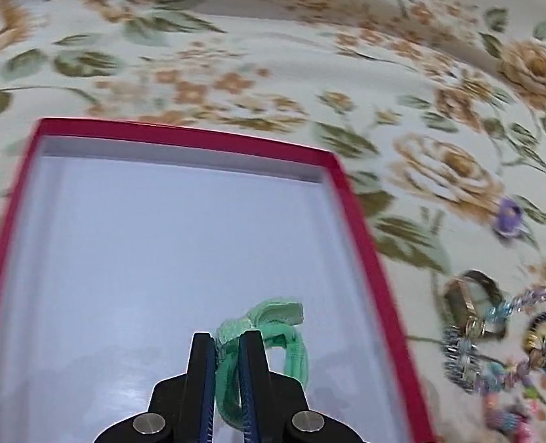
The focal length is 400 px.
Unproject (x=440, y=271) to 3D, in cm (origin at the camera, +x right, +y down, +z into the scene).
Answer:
(13.2, 3.8, 29.8)

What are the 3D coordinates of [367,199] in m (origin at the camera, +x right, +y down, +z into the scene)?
(0.077, -0.018, 0.325)

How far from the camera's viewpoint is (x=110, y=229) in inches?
8.76

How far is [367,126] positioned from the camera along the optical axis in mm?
384

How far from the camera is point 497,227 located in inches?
13.53

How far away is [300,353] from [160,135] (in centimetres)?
18.1

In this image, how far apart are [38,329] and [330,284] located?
6.85 inches

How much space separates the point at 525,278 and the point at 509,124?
311mm

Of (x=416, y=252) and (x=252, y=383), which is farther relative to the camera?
(x=416, y=252)

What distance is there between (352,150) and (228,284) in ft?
0.617

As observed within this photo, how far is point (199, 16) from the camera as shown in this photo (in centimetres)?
41.8

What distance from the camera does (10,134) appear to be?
0.858 feet

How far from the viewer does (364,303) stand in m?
0.248

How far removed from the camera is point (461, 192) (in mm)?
365

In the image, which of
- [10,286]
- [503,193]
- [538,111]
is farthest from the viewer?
[538,111]

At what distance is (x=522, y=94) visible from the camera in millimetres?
595

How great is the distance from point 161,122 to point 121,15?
16.4 centimetres

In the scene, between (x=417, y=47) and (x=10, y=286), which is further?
(x=417, y=47)

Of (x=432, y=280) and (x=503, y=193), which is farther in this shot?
(x=503, y=193)

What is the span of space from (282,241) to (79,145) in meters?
0.150

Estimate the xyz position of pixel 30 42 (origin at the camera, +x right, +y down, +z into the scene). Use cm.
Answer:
(-23.4, -18.4, 32.0)

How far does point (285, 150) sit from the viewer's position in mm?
292

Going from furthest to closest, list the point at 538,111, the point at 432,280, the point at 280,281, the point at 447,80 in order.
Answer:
the point at 538,111, the point at 447,80, the point at 432,280, the point at 280,281
